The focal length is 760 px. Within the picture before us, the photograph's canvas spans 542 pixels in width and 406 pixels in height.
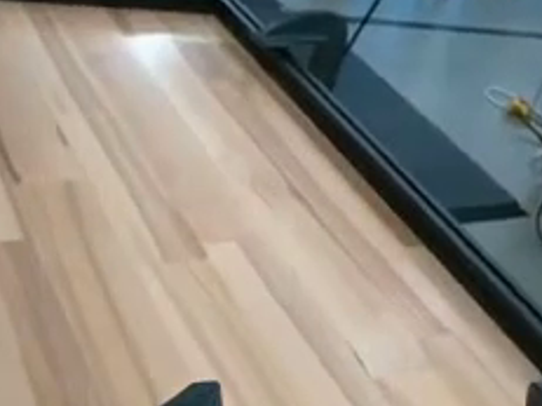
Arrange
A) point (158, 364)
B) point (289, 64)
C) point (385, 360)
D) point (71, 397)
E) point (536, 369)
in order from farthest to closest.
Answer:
point (289, 64) → point (536, 369) → point (385, 360) → point (158, 364) → point (71, 397)

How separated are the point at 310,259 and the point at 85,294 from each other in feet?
0.465

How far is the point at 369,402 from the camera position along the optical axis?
1.238 ft

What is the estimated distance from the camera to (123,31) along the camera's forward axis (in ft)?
2.190

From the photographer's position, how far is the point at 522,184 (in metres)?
2.609

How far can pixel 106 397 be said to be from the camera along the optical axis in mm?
338

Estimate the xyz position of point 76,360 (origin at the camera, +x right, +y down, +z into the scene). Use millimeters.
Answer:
(-90, 73, 353)

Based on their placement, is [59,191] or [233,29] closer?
[59,191]

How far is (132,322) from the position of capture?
38.2 centimetres

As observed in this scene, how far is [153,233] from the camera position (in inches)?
17.61

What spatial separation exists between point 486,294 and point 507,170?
2337mm

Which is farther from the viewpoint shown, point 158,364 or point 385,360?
point 385,360

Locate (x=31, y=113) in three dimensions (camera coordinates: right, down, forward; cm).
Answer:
(-15.8, -5.8, 52.2)

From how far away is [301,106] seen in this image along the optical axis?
63.7cm

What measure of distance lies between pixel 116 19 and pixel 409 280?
0.370m

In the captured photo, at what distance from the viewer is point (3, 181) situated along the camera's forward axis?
45.1 cm

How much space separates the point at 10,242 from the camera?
41.0cm

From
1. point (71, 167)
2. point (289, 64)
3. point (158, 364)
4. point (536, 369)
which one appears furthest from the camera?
point (289, 64)

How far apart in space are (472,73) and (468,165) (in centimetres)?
90.5

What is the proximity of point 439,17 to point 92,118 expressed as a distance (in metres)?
3.641

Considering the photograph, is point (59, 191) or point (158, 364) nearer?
point (158, 364)

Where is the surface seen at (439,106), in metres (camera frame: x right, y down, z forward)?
(0.665, -0.371, 2.993)

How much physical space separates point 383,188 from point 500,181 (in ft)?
7.061
